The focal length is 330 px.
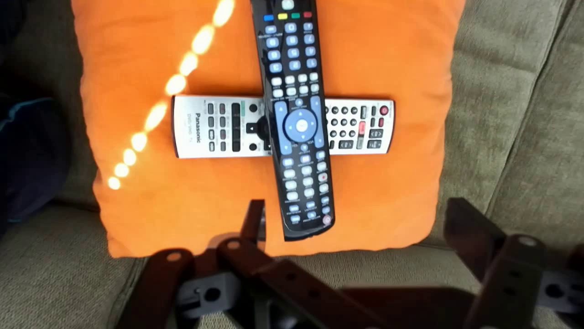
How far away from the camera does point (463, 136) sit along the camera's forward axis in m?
0.54

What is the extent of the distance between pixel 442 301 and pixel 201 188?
0.24 metres

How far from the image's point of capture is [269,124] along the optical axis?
0.806ft

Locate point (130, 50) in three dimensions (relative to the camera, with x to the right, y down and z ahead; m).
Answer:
(-0.127, -0.090, 0.259)

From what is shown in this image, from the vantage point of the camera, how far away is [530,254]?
0.349ft

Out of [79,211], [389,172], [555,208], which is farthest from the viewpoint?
[555,208]

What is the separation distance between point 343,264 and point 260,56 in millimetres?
328

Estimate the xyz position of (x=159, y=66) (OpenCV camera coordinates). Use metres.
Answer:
(-0.105, -0.078, 0.262)

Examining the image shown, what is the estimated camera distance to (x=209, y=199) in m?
0.30

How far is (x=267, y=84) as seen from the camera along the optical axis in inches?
9.32

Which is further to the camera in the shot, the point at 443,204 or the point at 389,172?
the point at 443,204

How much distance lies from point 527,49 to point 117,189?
59.7 centimetres

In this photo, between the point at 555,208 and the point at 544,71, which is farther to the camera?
the point at 555,208

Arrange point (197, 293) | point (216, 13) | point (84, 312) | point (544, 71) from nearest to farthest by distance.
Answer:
point (197, 293)
point (216, 13)
point (84, 312)
point (544, 71)

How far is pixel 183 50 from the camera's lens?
0.26 meters

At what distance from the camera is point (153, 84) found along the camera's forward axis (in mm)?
266

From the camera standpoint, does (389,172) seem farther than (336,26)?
Yes

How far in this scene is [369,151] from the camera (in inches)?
11.99

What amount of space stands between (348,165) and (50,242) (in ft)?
1.23

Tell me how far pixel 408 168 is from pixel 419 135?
0.03 metres

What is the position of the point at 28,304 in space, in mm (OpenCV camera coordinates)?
(-280, 145, 354)

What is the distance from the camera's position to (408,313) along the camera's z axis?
0.09 m

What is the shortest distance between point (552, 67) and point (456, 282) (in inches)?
14.70
